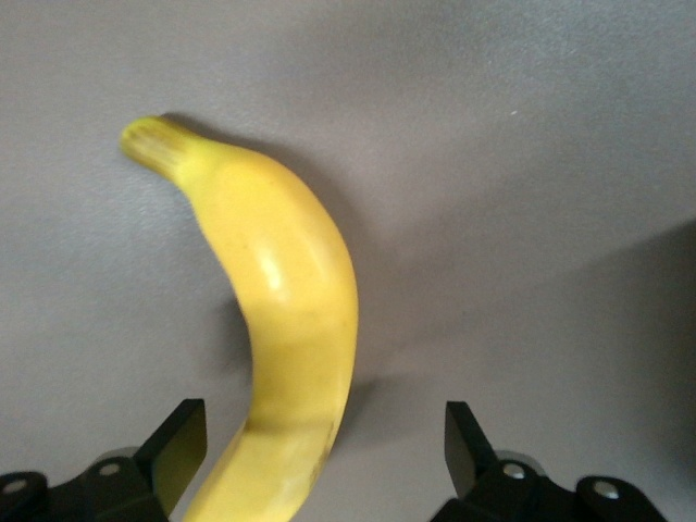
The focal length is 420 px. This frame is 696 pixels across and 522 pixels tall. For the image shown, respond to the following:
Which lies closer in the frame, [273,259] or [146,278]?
[273,259]

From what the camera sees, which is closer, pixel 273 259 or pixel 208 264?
pixel 273 259

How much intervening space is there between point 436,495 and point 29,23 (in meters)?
0.244

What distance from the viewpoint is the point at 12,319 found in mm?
171

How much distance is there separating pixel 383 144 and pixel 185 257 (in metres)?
0.086

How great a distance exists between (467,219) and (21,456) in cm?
22.5

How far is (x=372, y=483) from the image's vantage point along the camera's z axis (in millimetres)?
196

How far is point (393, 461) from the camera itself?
19.1 cm

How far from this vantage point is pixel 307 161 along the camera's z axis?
14.9 cm

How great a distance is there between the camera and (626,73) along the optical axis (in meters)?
0.138

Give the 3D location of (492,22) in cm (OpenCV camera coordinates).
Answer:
(4.5, -7.8, 13.4)

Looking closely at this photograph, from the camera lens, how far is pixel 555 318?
16.7 cm

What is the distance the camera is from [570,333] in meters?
0.169

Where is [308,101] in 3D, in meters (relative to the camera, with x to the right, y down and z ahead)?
(-0.015, -0.056, 0.143)

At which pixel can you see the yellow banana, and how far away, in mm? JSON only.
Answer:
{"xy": [288, 306], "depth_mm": 130}

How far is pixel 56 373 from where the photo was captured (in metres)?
0.179

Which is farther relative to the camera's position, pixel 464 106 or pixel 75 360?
pixel 75 360

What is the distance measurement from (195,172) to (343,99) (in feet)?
0.179
